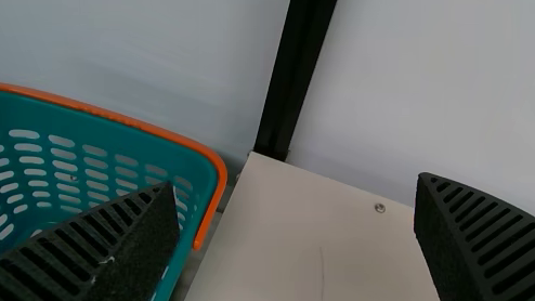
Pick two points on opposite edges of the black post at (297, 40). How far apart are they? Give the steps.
Real span ≈ 4.2 cm
Edge pixels: (282, 36), (320, 48)
Apparent span = √((320 - 282)² + (48 - 36)²) = 40 px
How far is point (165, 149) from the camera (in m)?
0.48
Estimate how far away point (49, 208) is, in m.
0.52
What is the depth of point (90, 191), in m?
0.52
